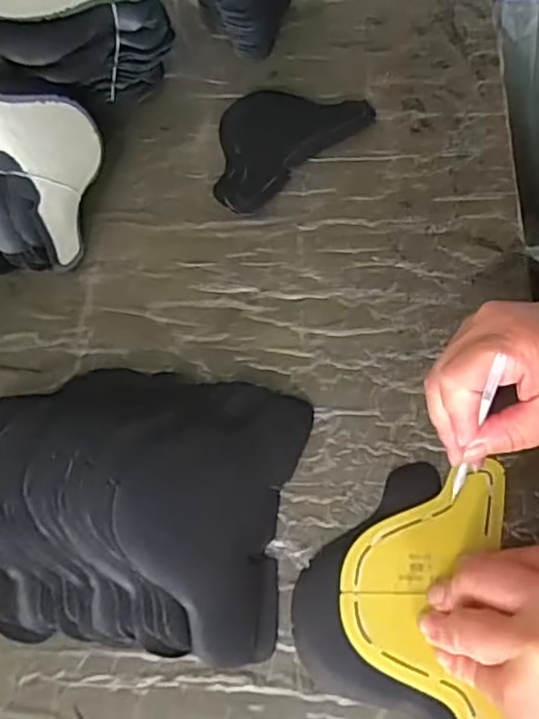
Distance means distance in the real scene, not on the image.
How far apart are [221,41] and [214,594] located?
1.443 feet

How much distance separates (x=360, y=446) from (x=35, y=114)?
30.7 centimetres

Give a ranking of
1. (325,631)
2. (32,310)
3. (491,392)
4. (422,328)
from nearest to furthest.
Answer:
(491,392), (325,631), (422,328), (32,310)

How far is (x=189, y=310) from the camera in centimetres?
44.1

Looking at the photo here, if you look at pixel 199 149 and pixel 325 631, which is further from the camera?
pixel 199 149

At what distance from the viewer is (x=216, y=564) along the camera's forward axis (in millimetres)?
361

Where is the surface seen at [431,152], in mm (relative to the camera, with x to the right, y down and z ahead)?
(125, -161, 455)

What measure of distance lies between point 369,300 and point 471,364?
0.139 meters

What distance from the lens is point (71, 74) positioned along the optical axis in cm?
45.9

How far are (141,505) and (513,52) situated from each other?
24.90 inches

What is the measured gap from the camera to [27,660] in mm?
379

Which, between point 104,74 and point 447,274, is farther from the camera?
point 104,74

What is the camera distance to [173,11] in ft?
1.849

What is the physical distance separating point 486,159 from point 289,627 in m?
0.338

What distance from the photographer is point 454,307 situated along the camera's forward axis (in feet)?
1.321

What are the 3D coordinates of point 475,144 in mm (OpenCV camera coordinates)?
(158, -167, 450)

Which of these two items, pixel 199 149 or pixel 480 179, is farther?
pixel 199 149

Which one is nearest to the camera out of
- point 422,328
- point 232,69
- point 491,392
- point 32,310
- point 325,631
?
point 491,392

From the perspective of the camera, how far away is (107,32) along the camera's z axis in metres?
0.453

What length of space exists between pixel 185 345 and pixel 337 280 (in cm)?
11.0

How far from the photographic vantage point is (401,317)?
409mm

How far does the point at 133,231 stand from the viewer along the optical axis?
1.553ft

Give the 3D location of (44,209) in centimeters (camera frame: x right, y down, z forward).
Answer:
(-15.0, -10.5, 43.9)
